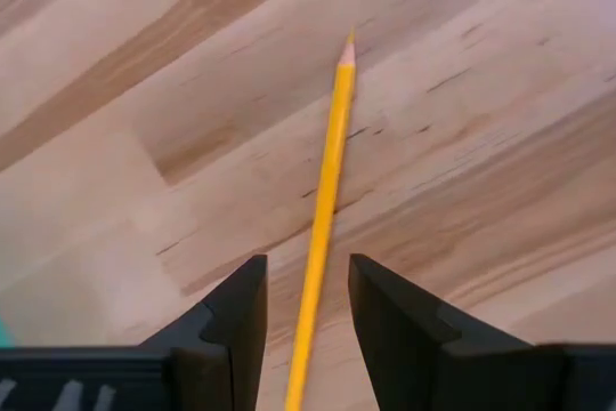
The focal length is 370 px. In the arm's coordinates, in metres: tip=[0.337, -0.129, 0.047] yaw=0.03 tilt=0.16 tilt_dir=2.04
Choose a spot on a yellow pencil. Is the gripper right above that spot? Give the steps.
Yellow pencil: pixel (326, 195)
Spot straight below the gripper: (310, 222)
Offset right in the picture ≈ 0.006 m
Offset up in the picture ≈ 0.012 m
Picture right, in the arm's axes = (cos(yaw), sin(yaw)) = (cos(0.03), sin(0.03)) = (1.000, 0.030)
Picture up, in the arm's axes = (-sin(yaw), cos(yaw)) = (-0.030, 1.000)
Move = offset right × picture right + offset up × picture up = 0.006 × (1.000, 0.030) + 0.012 × (-0.030, 1.000) = (0.006, 0.012) m
Goal = tip + move = (0.337, -0.129) + (0.006, 0.012) = (0.343, -0.117) m
Distance to move = √(0.006² + 0.012²) = 0.013 m
Lined up (within 0.02 m)? 0.013 < 0.02, so yes
